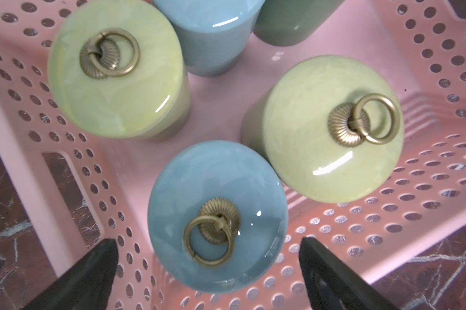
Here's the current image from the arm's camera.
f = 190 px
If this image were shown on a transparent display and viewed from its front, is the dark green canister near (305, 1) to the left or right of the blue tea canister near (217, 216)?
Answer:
right
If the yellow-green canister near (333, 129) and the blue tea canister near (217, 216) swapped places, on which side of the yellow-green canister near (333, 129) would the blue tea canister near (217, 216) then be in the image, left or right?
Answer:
right
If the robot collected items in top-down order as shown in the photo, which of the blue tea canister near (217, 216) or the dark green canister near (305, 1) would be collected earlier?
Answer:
the dark green canister
